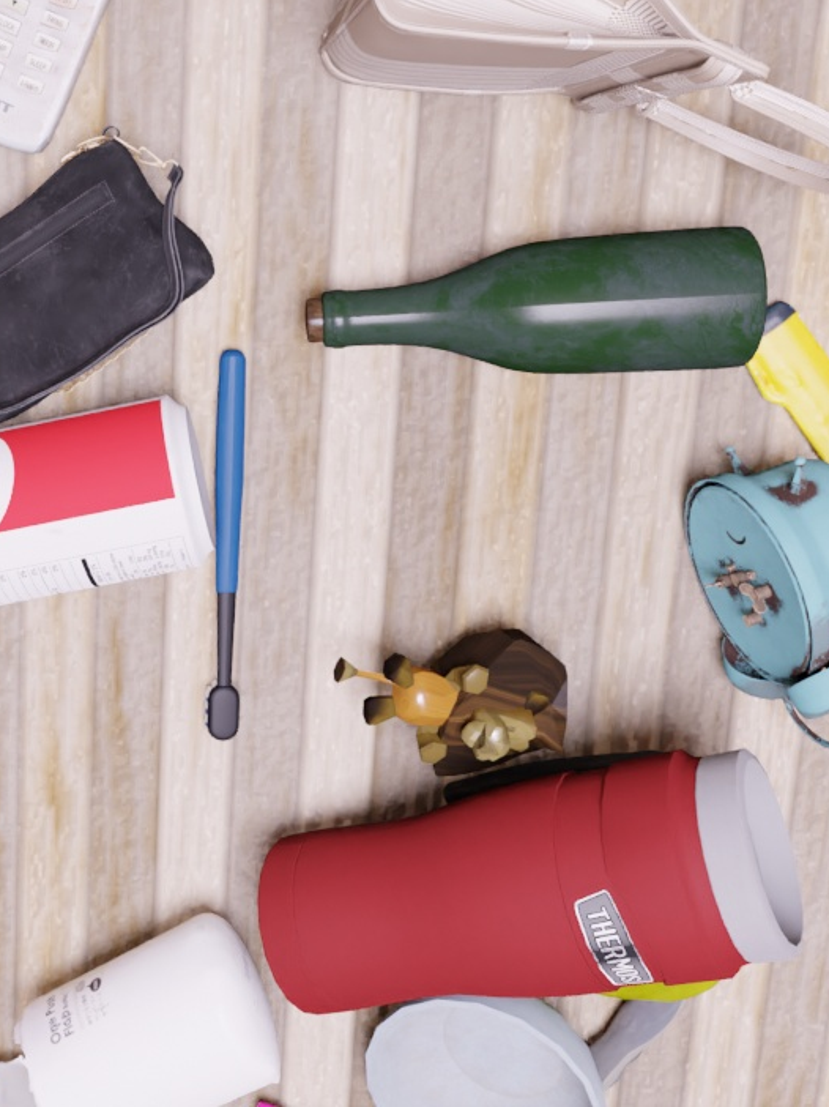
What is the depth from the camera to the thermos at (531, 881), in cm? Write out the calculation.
Edge pixels: (259, 940), (792, 850)
True size across the line of sight ≈ 21.8 cm
Apparent size = √((792 − 259)² + (940 − 850)²) = 541 px
Focal length ≈ 1450 px
Distance from the camera = focal length × true size / apparent size = 1450 × 21.8 / 541 = 58.4 cm
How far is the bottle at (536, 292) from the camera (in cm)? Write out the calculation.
Edge pixels: (309, 319), (766, 298)
True size across the line of sight ≈ 18.1 cm
Apparent size = √((766 − 309)² + (319 − 298)²) = 457 px
Distance from the camera = focal length × true size / apparent size = 1450 × 18.1 / 457 = 57.4 cm
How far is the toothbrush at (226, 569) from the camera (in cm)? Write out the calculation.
Edge pixels: (230, 348), (221, 741)
True size across the line of sight ≈ 16.7 cm
Apparent size = √((230 − 221)² + (741 − 348)²) = 393 px
Distance from the camera = focal length × true size / apparent size = 1450 × 16.7 / 393 = 61.6 cm
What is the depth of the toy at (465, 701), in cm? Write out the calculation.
Edge pixels: (364, 720), (567, 679)
True size across the line of sight ≈ 8.6 cm
Apparent size = √((567 − 364)² + (720 − 679)²) = 207 px
Distance from the camera = focal length × true size / apparent size = 1450 × 8.6 / 207 = 60.2 cm
